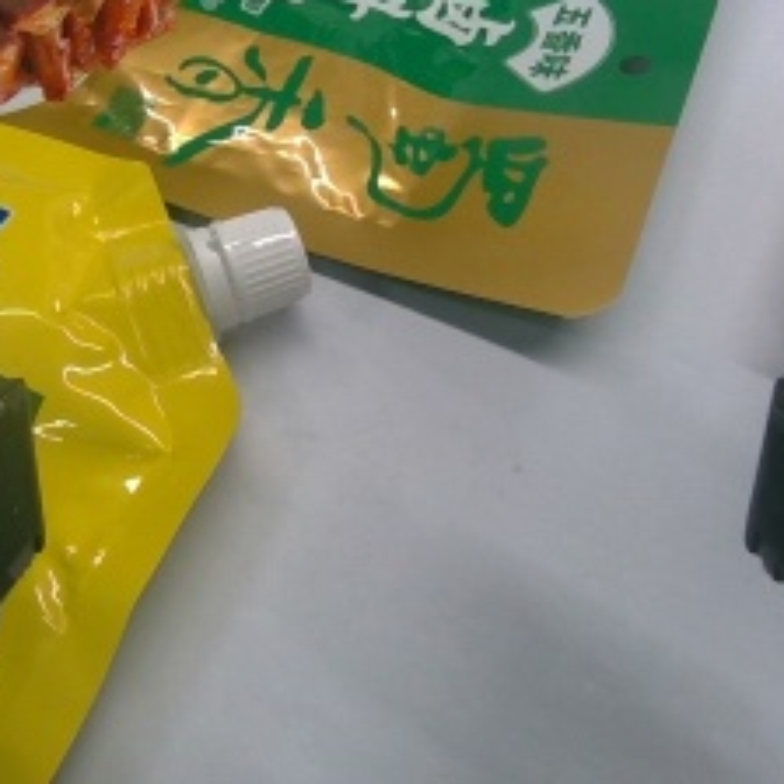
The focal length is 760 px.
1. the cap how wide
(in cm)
roughly 2.2 cm
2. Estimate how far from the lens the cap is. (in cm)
About 14.8 cm.
